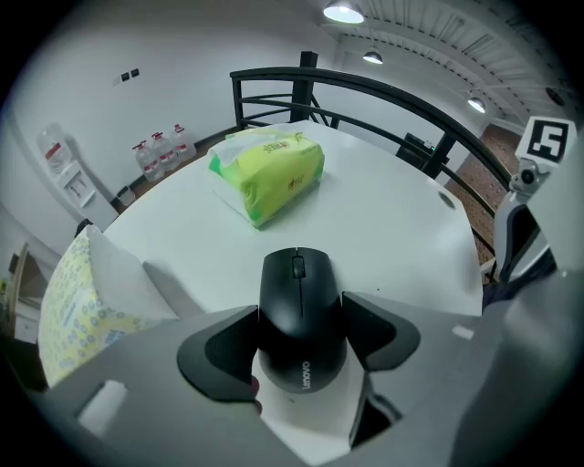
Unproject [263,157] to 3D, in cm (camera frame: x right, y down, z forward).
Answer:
(-3.0, -6.8, 11.5)

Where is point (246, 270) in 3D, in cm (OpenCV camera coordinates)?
(-4.3, 3.4, 11.3)

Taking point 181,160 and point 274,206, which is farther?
point 181,160

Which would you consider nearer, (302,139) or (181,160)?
(302,139)

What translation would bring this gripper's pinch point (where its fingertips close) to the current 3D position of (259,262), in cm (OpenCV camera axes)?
(-4.1, -2.6, 0.9)

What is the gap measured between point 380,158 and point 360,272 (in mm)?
342

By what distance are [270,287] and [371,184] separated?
0.231 m

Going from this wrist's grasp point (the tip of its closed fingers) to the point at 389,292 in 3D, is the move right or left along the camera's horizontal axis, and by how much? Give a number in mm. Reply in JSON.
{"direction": "right", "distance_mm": 83}

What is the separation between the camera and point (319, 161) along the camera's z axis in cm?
17.2

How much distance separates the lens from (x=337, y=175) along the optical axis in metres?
0.219

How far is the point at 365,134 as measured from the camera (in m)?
2.879

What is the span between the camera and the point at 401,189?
232 mm

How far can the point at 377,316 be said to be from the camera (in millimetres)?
64

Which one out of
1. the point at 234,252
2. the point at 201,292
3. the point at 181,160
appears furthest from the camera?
the point at 181,160

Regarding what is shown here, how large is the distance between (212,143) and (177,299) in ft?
8.211

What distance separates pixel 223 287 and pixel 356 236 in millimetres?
142

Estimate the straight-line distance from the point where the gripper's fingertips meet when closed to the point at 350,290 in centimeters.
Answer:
4.1

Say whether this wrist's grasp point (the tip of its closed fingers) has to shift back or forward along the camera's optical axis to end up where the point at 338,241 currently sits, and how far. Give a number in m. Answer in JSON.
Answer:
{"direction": "forward", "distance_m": 0.032}

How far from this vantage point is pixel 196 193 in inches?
6.24

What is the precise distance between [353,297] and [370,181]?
0.213 m

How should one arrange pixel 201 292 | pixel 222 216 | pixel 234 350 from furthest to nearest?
pixel 222 216 > pixel 201 292 > pixel 234 350

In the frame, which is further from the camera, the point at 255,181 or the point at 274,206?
the point at 274,206

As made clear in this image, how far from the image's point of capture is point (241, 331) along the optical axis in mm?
76

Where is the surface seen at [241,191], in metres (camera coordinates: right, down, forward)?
(-0.048, -0.034, 0.113)

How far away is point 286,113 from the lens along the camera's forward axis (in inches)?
82.86

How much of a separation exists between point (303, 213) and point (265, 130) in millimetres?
119

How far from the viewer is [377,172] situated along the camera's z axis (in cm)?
25.3
